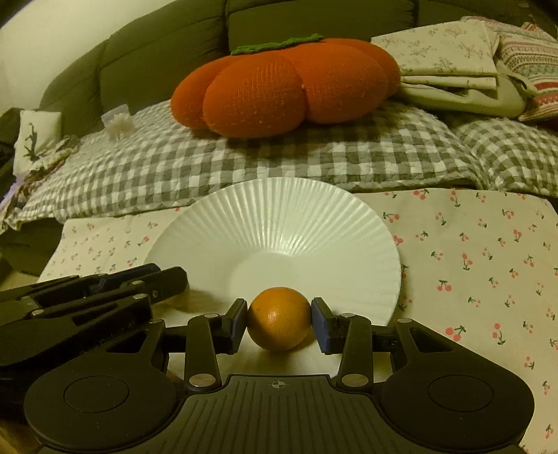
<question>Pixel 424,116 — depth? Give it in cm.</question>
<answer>33.9 cm</answer>
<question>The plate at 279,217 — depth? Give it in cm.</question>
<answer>25.7 cm</answer>
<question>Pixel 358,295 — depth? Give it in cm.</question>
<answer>18.1 cm</answer>
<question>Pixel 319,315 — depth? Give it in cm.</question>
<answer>11.2 cm</answer>
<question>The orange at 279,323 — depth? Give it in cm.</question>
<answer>12.6 cm</answer>
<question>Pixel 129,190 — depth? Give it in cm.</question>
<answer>34.6 cm</answer>
